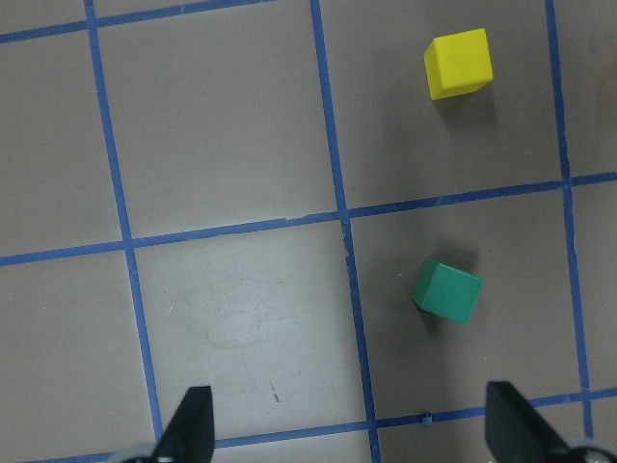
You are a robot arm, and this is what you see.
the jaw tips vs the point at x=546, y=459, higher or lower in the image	higher
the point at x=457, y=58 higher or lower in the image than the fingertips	higher
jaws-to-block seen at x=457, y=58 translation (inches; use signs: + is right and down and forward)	+4.9, -7.6, +11.4
